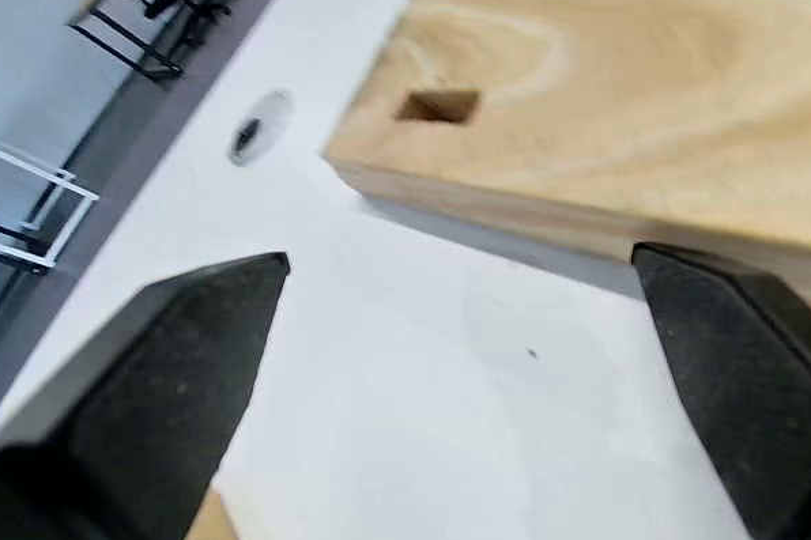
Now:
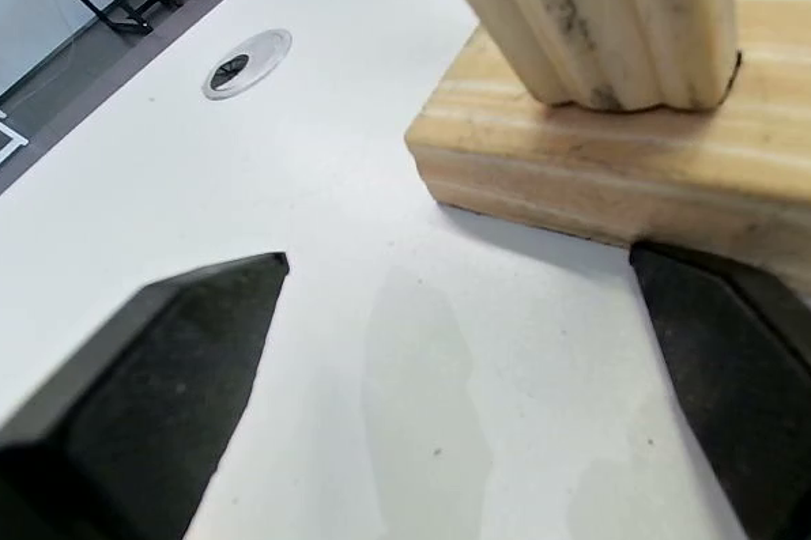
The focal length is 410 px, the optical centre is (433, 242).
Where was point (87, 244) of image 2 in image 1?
hidden
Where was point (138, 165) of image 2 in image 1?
[189, 234]
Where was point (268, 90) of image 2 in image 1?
[280, 151]
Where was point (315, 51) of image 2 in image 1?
[313, 107]
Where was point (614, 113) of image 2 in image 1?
moved
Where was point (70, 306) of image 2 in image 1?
hidden
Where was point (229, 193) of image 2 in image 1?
hidden
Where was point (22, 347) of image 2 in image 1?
hidden
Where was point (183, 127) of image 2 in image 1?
[218, 194]
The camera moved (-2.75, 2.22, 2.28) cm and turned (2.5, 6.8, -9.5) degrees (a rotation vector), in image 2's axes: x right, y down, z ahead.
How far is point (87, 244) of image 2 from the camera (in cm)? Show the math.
Same point in image 1: hidden, so can't triangulate
Depth ≈ 22.4 cm
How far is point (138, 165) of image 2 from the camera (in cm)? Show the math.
Same point in image 1: (189, 234)
Lens distortion: small
Corrected for the turn = (189, 234) rotated by (-2.5, -6.8, 9.5) degrees = (122, 204)
Shift in y = 204 - 165 = 39 px
Pixels from centre = 204 - 242 = -38 px
Depth = (focal length · move down - pixels from centre · move ahead) / shift = (410 · 2.22 - (-38) · 2.28) / 39 = (910.2 - (-86.64)) / 39 = 996.84 / 39 = 25.6 cm
